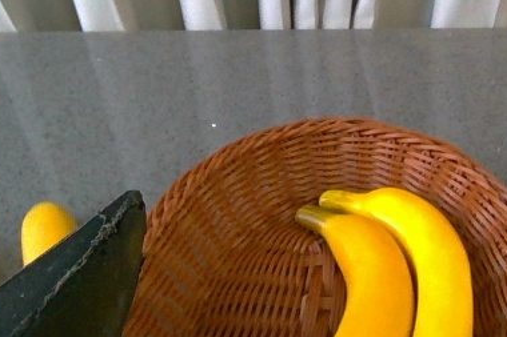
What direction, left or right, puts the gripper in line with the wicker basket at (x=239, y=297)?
left
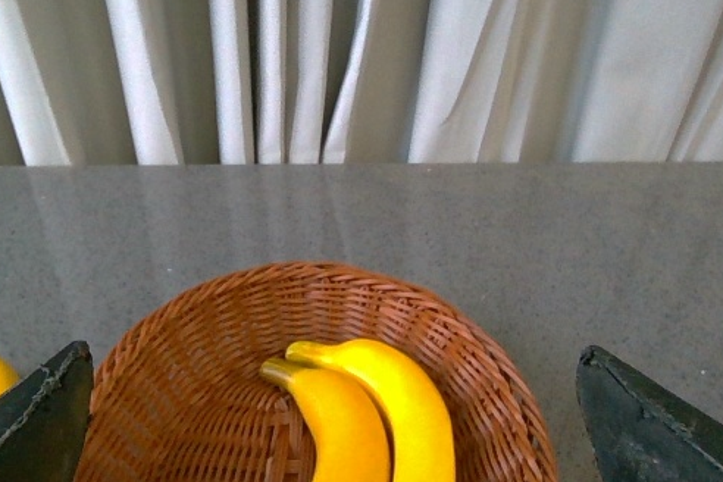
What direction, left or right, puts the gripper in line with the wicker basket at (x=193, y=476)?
left
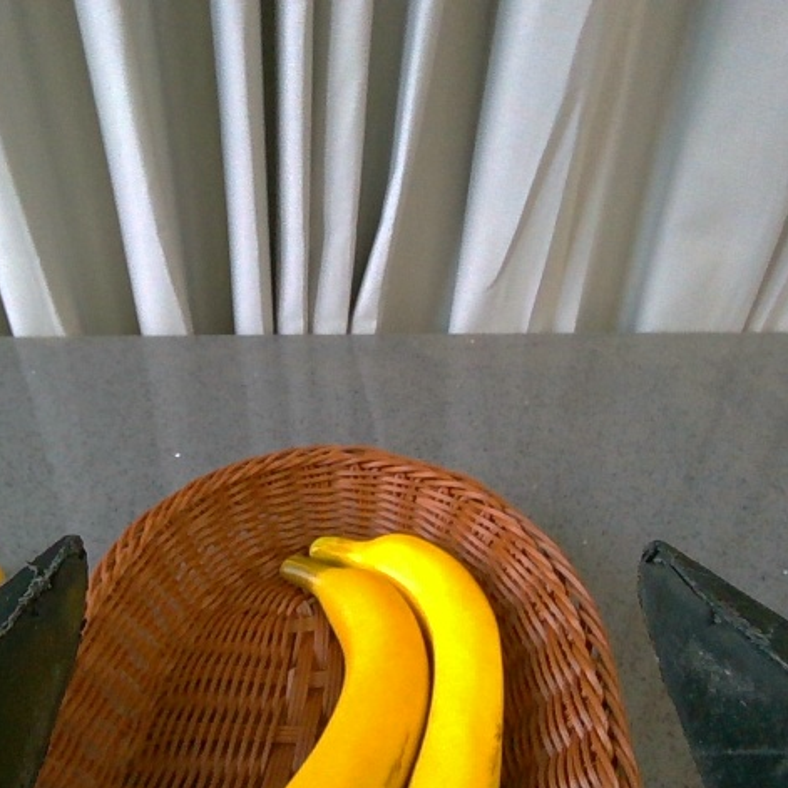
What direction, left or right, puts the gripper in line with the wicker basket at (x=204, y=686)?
left
